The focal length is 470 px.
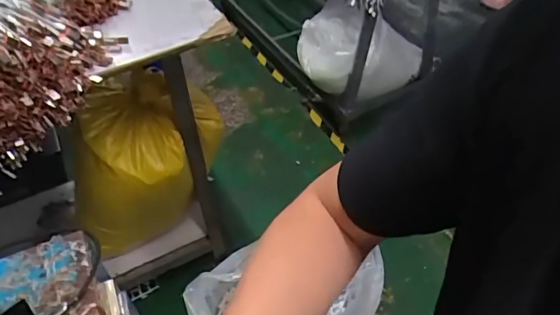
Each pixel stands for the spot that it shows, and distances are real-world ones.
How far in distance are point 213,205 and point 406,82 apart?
0.877 m

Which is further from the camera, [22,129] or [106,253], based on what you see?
[106,253]

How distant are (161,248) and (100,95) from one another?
0.478 m

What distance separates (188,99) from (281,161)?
0.732 metres

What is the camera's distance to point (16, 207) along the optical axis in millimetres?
1365

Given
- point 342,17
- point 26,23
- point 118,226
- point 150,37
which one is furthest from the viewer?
point 342,17

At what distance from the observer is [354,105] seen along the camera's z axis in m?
1.686

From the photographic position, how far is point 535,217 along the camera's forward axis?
0.856ft

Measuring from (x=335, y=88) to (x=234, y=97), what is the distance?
1.484 ft

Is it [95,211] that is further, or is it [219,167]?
[219,167]

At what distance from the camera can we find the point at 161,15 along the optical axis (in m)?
0.909

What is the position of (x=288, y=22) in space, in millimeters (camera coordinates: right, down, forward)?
(32, -538, 1894)

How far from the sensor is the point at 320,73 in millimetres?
1584

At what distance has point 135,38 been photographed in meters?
0.878

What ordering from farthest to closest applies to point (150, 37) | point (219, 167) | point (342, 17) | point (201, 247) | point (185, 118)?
point (219, 167) > point (342, 17) > point (201, 247) > point (185, 118) > point (150, 37)

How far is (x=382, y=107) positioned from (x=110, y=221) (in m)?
1.032

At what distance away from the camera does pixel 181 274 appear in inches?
54.95

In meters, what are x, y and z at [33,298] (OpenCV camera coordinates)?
(-0.241, 0.138, 0.465)

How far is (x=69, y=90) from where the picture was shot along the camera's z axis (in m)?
0.703

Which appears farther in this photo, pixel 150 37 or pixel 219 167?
pixel 219 167

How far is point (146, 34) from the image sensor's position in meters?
0.895

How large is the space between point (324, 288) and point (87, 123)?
0.753 metres

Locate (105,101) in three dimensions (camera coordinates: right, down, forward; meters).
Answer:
(-0.379, -0.122, 1.032)
